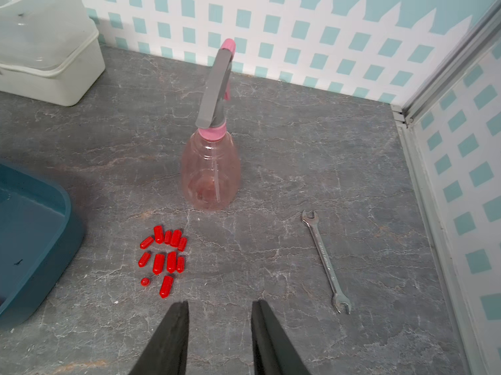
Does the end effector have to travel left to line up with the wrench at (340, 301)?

No.

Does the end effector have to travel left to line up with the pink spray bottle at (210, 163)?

Yes.

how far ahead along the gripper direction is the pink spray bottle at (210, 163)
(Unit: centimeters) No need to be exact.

About 19 centimeters.

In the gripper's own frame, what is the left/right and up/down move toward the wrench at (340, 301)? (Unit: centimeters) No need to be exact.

15 centimeters to the right, 16 centimeters down.

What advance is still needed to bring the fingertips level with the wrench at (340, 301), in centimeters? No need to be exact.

About 14 centimeters.

